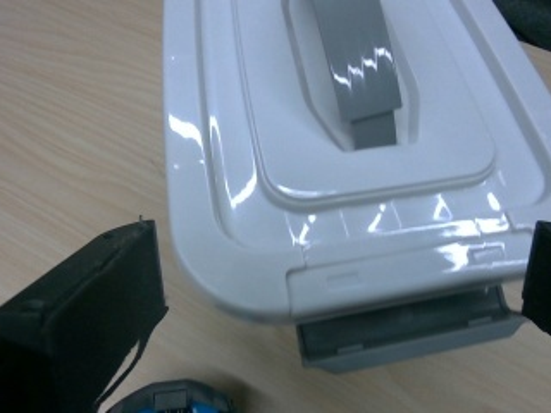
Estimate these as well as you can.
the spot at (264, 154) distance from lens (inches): 6.0
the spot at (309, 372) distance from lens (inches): 9.2
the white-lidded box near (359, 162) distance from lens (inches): 5.9
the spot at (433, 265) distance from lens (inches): 5.0
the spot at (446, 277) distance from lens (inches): 4.9
